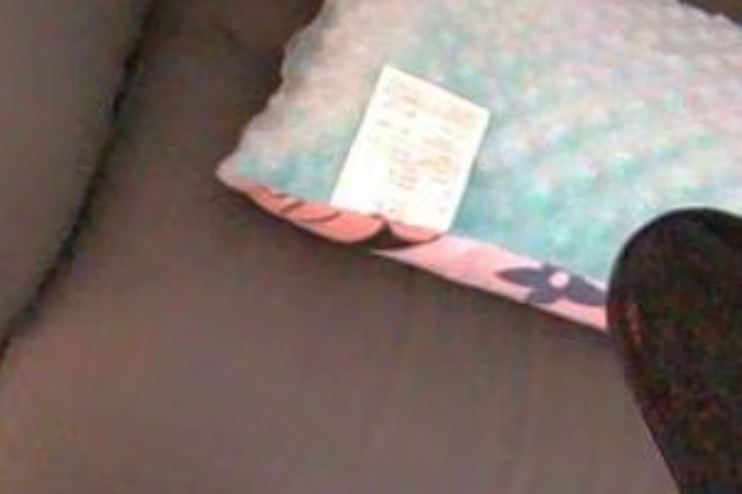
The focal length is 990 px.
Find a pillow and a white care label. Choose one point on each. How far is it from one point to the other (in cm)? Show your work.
Pillow: at (633, 106), depth ≈ 43.2 cm
White care label: at (419, 135), depth ≈ 40.1 cm
Gap across the image ≈ 10.0 cm
Depth gap = 43.2 - 40.1 = 3.1 cm
Straight-line distance = √(gap across the image² + depth gap²) = √(10.0² + 3.1²) = 10.5 cm
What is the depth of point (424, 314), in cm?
45.1
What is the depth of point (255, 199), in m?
0.412
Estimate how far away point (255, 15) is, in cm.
56.5
